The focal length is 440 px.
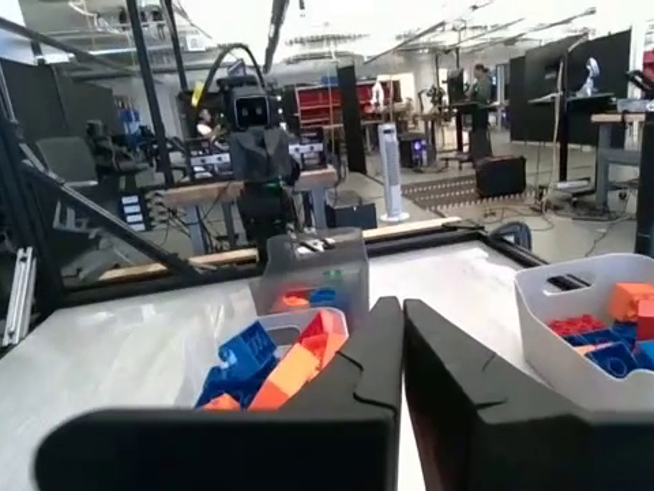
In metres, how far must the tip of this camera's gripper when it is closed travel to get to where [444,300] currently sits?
0.468

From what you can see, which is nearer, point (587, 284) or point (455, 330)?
point (455, 330)

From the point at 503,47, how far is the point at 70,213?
14.766 feet

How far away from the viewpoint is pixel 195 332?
58.0 cm

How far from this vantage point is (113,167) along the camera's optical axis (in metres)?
2.704

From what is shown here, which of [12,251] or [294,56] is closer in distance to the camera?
[12,251]

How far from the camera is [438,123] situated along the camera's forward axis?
4376mm

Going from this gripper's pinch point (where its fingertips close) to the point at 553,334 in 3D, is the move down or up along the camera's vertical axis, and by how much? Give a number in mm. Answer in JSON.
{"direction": "down", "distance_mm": 54}

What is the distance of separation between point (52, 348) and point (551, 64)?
407.4 cm

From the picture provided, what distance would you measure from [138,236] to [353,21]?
12.953 feet

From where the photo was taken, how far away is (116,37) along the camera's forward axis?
3.965 m

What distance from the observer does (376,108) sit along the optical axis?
14.291 ft

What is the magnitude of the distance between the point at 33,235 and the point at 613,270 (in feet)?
2.656

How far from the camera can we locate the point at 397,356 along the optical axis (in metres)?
0.074

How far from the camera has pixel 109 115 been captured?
356.5cm

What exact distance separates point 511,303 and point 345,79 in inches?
153.48

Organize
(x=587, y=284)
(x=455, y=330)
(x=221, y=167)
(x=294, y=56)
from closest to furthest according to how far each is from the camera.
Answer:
(x=455, y=330) < (x=587, y=284) < (x=221, y=167) < (x=294, y=56)

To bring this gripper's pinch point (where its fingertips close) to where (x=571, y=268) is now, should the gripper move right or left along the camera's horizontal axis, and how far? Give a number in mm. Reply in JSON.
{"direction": "right", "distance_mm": 226}

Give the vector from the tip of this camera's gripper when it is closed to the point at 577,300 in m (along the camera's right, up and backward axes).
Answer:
(0.234, -0.037, -0.319)

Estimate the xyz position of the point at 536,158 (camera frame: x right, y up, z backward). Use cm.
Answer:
(188.0, 77.7, -384.9)

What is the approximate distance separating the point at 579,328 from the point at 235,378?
1.040 ft

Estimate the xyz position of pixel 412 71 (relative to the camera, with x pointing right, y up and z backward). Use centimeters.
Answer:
(84.6, 171.7, -432.1)

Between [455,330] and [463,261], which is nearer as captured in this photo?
[455,330]

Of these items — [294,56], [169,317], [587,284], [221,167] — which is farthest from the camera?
[294,56]

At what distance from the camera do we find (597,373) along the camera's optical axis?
0.977 ft

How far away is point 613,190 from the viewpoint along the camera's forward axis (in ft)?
11.577

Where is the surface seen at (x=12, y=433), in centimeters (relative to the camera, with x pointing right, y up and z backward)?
(-29.1, -17.4, -42.6)
